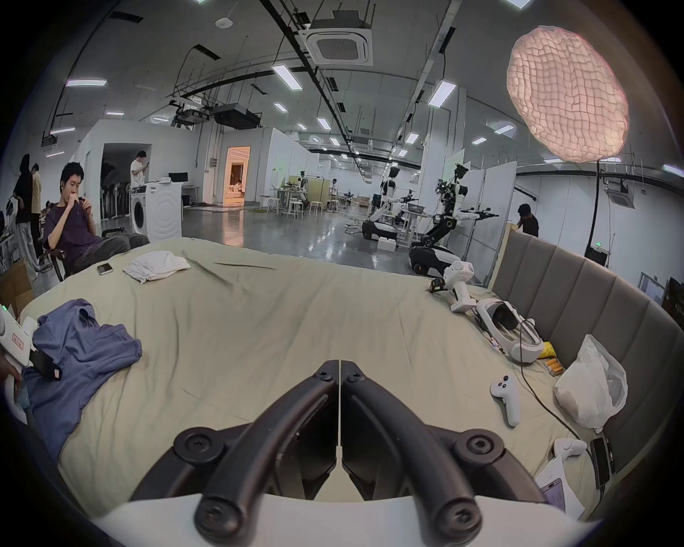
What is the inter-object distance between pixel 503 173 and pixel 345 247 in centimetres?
261.9

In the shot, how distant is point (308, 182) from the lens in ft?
20.576

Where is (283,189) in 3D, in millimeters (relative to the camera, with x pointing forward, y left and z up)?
(5840, 1854, 2666)

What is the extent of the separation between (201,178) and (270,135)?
2771mm

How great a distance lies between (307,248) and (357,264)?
827 millimetres

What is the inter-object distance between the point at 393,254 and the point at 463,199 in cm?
143.4

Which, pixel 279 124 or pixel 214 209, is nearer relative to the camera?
pixel 214 209

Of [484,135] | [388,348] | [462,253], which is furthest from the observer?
[484,135]

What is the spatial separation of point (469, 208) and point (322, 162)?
18.083ft

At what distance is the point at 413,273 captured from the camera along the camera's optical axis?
2.441 metres

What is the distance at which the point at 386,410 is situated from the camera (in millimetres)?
65

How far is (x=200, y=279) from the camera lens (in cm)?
57.4

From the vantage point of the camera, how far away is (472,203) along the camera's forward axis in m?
2.889

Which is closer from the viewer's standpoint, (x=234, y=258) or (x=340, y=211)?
(x=234, y=258)

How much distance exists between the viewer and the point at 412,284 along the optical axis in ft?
2.776

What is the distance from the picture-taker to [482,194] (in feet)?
8.356

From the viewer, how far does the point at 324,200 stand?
6388 mm

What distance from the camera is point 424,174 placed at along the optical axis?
4871mm

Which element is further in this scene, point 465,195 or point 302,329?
point 465,195

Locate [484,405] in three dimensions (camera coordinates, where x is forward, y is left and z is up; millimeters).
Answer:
(288, -291, -270)

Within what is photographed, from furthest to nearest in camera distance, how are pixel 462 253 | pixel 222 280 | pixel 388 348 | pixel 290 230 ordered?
pixel 290 230 > pixel 462 253 > pixel 222 280 > pixel 388 348

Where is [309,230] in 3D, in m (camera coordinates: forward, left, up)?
(3.967, 0.655, 0.873)

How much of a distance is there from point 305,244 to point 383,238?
1.366 m
